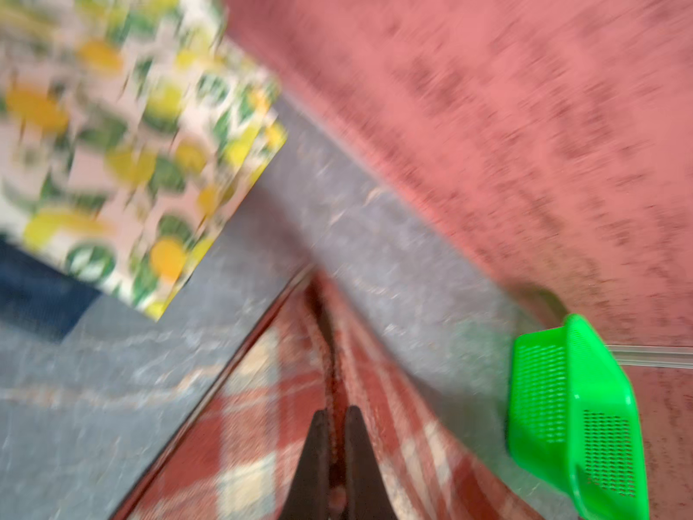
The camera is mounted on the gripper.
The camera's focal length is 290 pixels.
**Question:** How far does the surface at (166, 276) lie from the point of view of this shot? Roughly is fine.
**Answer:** 15 cm

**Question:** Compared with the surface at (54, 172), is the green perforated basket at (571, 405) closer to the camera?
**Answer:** No

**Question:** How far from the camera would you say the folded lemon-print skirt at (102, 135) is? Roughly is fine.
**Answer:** 15 cm

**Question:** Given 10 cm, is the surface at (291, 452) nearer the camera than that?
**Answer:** No

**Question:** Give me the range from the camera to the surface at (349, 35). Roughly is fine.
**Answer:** 27 cm

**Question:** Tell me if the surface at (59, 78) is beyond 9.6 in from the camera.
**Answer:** No

